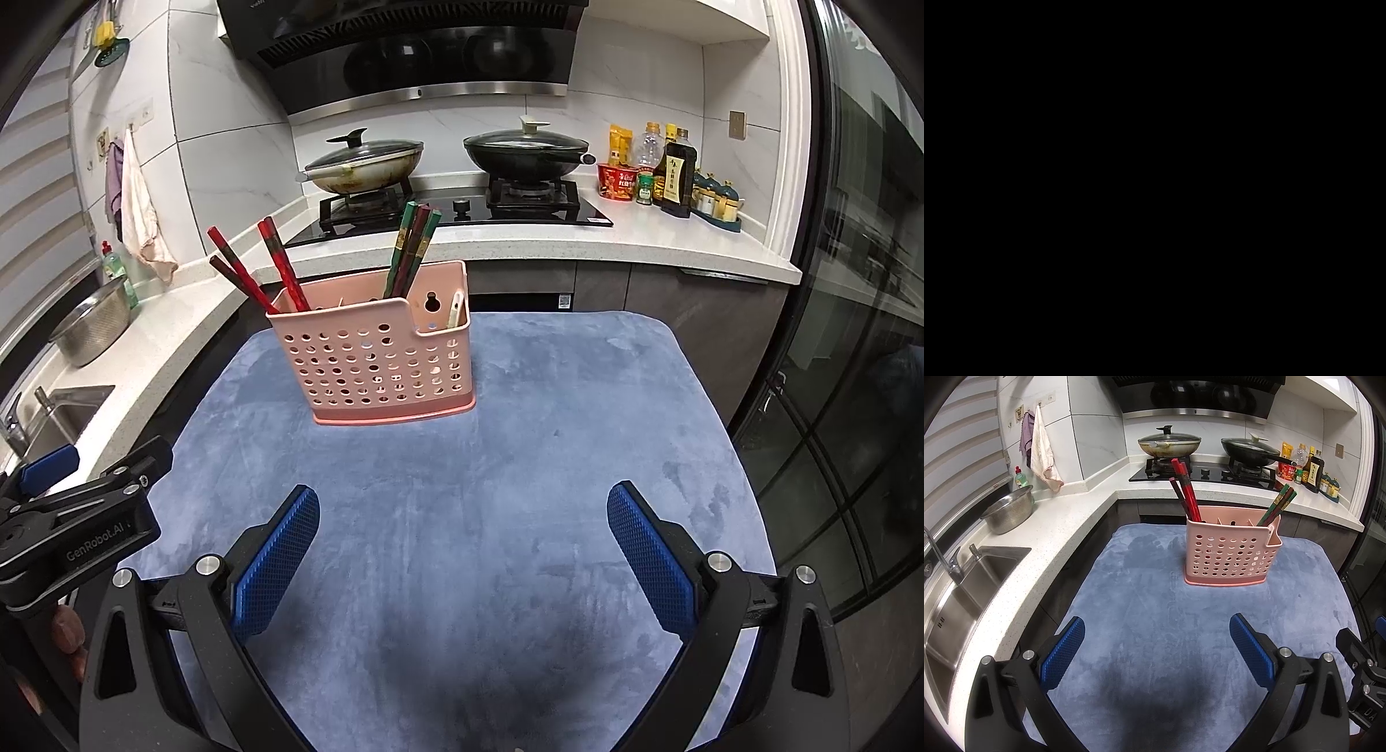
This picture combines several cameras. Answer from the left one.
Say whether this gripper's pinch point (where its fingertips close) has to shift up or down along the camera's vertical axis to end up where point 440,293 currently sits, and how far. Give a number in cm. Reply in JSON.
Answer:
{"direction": "up", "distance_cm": 13.2}

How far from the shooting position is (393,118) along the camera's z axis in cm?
89.6

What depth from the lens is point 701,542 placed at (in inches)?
9.59

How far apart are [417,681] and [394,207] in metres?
0.946

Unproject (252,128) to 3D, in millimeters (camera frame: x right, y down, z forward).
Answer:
(-608, -747, 682)

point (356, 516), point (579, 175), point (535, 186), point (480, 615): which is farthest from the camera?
point (579, 175)

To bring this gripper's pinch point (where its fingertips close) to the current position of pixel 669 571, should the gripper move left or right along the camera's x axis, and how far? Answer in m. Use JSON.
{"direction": "right", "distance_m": 0.046}

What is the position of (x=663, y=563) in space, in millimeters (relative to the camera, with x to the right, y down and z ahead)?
(47, 42, 69)

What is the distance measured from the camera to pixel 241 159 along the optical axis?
68.2 centimetres

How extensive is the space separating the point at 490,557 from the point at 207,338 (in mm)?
588

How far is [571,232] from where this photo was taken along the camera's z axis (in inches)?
25.43

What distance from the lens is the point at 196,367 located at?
19.24 inches

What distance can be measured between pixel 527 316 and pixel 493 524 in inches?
12.65

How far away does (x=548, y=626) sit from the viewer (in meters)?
0.217

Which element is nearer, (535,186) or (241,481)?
(241,481)

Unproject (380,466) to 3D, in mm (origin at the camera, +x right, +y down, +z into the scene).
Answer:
(-82, 75, 338)

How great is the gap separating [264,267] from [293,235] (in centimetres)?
23.4

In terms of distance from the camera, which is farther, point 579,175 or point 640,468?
point 579,175

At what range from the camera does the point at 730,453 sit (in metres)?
0.305

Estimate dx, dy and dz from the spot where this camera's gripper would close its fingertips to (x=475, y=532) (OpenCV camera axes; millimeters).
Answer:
(8, 83, 152)

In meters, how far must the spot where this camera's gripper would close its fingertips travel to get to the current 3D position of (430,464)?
0.213

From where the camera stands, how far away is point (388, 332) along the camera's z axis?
0.303 metres

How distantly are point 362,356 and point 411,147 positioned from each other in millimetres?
700

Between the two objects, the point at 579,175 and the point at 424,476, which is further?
the point at 579,175

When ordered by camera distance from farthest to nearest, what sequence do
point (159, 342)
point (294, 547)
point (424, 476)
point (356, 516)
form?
point (159, 342) > point (424, 476) > point (356, 516) > point (294, 547)

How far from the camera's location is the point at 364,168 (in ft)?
2.281

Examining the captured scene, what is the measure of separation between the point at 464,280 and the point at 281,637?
357 millimetres
